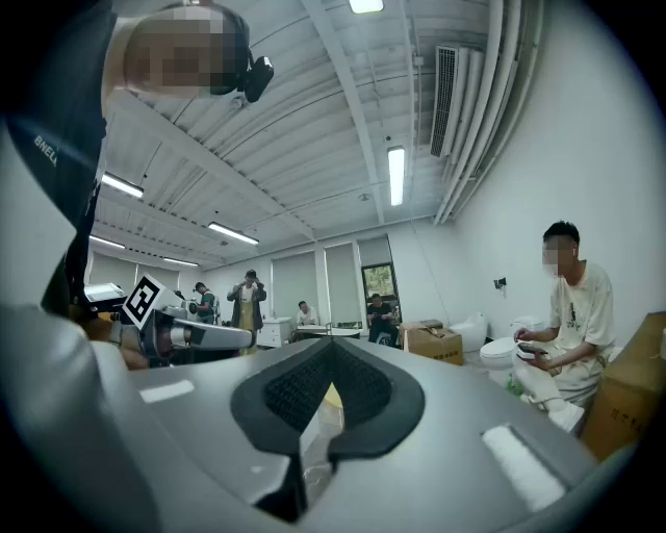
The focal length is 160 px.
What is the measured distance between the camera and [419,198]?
2.74 metres

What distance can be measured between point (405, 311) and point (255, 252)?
428.9 centimetres

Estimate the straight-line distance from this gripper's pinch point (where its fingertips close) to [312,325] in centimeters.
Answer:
355.4

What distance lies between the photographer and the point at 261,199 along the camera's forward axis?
2227mm

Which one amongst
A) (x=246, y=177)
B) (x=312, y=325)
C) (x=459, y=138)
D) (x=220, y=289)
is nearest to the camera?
(x=459, y=138)

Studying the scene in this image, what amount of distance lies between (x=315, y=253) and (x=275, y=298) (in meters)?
1.77

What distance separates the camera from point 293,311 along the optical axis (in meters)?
4.00

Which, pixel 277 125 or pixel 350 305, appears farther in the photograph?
pixel 350 305

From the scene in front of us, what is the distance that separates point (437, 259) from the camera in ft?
9.73

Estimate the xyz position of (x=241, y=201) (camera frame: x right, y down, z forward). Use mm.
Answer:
(-1555, -1006, 2375)

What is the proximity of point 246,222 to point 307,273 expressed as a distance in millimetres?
1975

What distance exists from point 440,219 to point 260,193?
3585 mm

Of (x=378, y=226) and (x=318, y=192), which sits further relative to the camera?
(x=378, y=226)

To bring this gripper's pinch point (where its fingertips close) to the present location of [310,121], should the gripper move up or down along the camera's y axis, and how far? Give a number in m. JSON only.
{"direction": "up", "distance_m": 1.479}

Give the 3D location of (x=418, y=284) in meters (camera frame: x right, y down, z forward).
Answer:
(1.825, 0.524, 3.048)

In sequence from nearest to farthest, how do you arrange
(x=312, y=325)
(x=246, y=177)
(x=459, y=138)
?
1. (x=459, y=138)
2. (x=246, y=177)
3. (x=312, y=325)

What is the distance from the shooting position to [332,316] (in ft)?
12.14

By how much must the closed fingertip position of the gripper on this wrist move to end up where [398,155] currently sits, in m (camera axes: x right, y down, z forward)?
(0.720, -1.192, 1.343)

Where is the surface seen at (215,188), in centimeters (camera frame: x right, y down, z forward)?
(-179.4, -109.4, 195.7)

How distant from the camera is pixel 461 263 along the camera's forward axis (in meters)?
2.71

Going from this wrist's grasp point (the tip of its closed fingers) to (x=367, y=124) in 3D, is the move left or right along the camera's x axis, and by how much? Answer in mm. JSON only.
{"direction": "right", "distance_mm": 389}

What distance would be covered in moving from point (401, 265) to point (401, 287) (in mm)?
483

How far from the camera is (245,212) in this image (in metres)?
2.71

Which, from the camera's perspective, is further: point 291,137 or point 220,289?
point 220,289

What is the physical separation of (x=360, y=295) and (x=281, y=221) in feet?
8.00

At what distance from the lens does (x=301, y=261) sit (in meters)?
4.26

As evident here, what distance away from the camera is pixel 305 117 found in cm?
123.4
